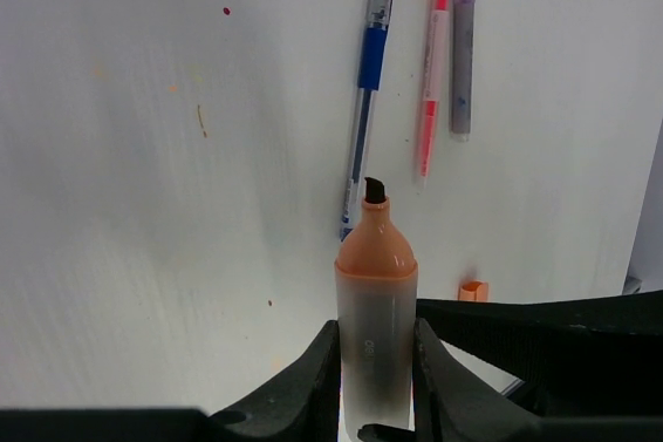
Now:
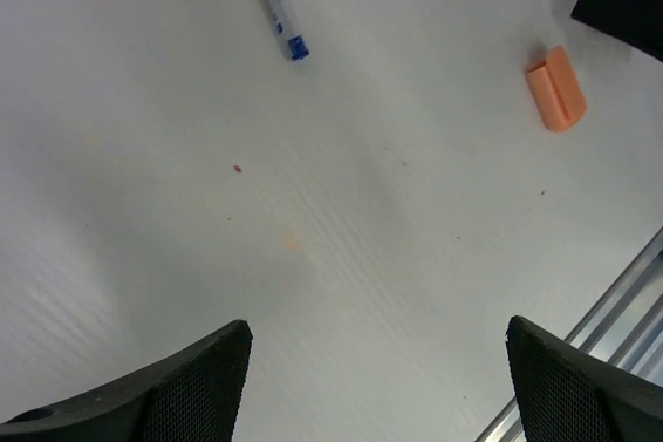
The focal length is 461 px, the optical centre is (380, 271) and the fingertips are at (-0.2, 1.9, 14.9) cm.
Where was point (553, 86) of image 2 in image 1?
[473, 305]
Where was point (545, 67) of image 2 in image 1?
[474, 292]
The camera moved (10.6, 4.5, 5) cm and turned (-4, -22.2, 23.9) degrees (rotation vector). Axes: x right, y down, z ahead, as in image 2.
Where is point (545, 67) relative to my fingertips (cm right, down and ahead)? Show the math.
Same point in image 1: (474, 292)
Lens distortion: small
Without the rotation = (474, 292) rotated by (4, 22.2, -23.9) degrees = (676, 172)
Shift in x = 676 - 545 = 131 px
Pixels from centre = 676 - 380 = 296 px
Depth = (focal length * move right - pixels from centre * move ahead) / shift = (461 * 10.6 - 296 * 5) / 131 = (4886.6 - 1480) / 131 = 3406.6 / 131 = 26.0 cm
Right of the camera = (x - centre x) * depth / focal length = (545 - 380) * 26.0 / 461 = 9.3 cm
Down from the camera = (y - centre y) * depth / focal length = (67 - 271) * 26.0 / 461 = -11.5 cm
From the fingertips = (right, down, depth) - fingertips = (9.3, -11.5, 26.0) - (-0.2, 1.9, 14.9) = (9.5, -13.4, 11.1) cm
Between the fingers? no
